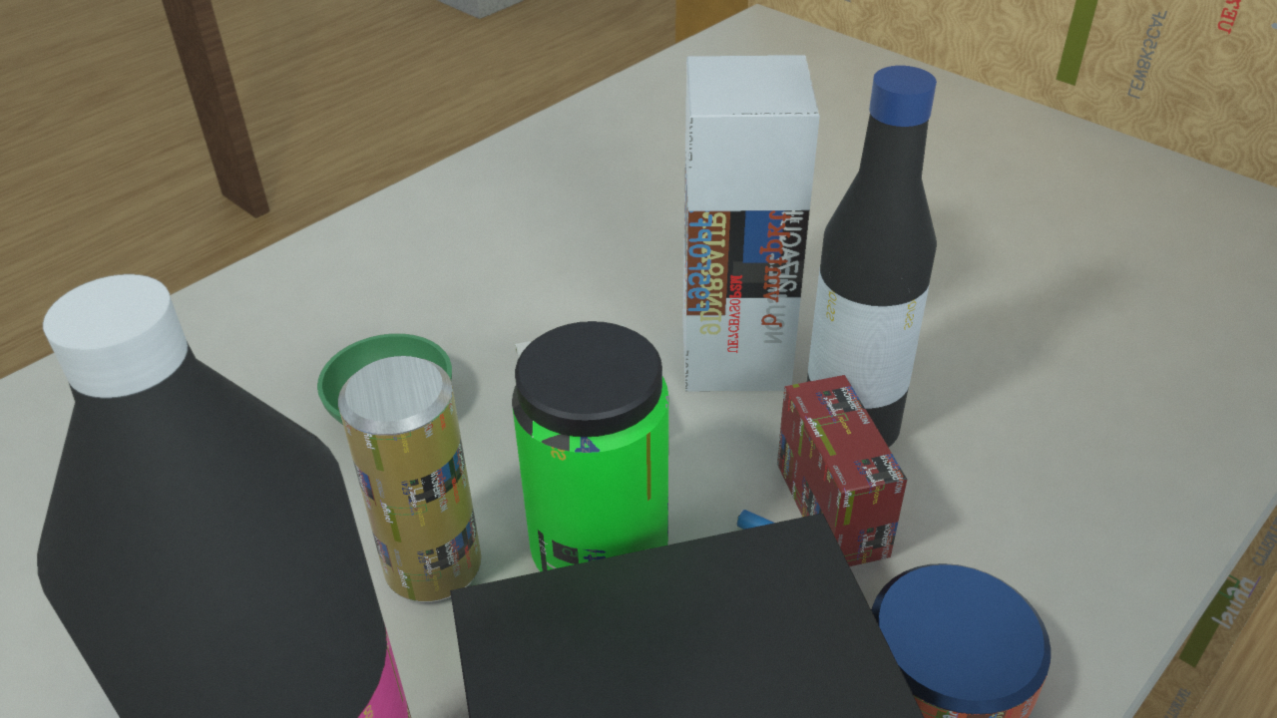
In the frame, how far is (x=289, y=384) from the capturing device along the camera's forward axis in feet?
2.356

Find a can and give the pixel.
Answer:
(964, 641)

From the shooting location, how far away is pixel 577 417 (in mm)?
500

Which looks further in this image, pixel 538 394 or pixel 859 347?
pixel 859 347

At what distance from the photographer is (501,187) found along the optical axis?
2.926 ft

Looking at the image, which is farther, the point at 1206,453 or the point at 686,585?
the point at 1206,453

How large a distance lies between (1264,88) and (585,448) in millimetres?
654

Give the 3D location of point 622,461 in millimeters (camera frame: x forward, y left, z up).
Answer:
(518, 8, -48)

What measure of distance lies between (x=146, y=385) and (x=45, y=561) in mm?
71

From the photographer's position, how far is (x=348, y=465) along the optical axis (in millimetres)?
663

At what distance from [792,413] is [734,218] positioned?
0.372 feet

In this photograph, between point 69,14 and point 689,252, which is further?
point 69,14

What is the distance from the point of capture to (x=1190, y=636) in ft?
3.820

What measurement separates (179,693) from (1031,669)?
1.222 feet

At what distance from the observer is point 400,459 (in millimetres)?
510

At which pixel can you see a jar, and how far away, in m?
(592, 443), 0.509 m

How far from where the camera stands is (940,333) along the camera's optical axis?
746mm

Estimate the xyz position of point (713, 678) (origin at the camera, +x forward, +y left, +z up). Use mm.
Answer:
(477, -33, -138)

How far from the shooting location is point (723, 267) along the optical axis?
0.641 m
